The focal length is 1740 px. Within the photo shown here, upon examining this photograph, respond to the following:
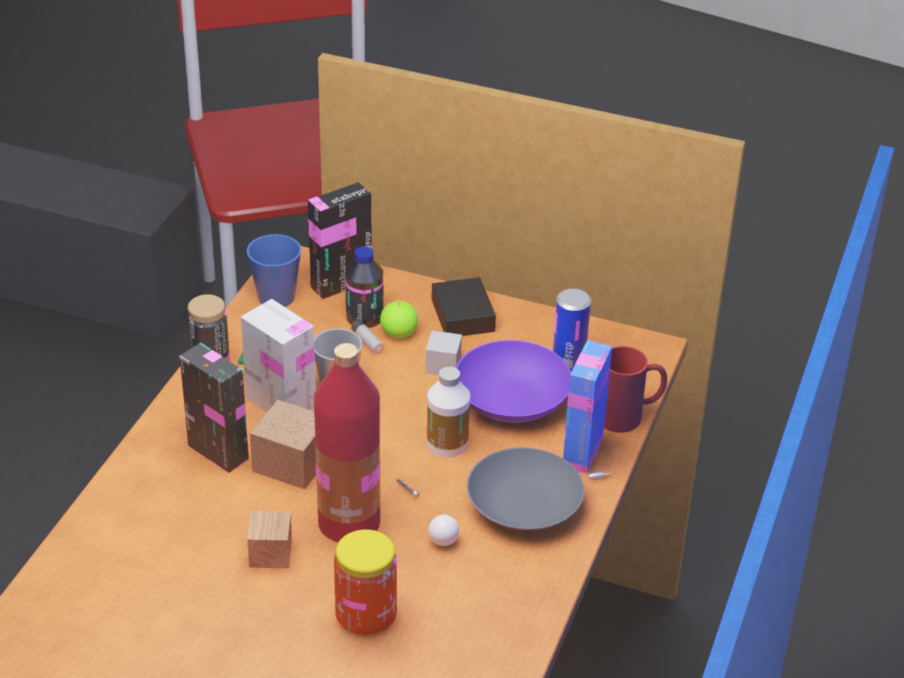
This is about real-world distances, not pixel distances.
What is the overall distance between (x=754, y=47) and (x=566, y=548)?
3.11m

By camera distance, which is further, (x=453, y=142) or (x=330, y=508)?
(x=453, y=142)

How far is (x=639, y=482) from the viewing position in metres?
3.30

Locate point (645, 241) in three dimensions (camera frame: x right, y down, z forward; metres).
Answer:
(0.331, -0.167, 2.969)

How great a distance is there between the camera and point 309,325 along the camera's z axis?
8.350ft

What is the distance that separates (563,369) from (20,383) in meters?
1.71

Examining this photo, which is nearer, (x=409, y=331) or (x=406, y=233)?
(x=409, y=331)

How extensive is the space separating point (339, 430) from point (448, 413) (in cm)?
26.3

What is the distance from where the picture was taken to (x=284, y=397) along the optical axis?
8.446 feet

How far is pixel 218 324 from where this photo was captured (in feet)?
8.68

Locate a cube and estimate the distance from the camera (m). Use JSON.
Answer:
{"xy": [442, 351], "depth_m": 2.682}

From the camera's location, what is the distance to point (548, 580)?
2.38 metres

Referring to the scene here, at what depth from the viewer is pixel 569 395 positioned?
8.084 feet

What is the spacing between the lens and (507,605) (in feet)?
7.67

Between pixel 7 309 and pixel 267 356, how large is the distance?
177.2cm

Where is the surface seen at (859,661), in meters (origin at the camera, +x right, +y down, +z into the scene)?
(0.783, 0.620, 3.346)

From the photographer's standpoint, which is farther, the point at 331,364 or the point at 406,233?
the point at 406,233

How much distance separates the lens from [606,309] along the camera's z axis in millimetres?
3086
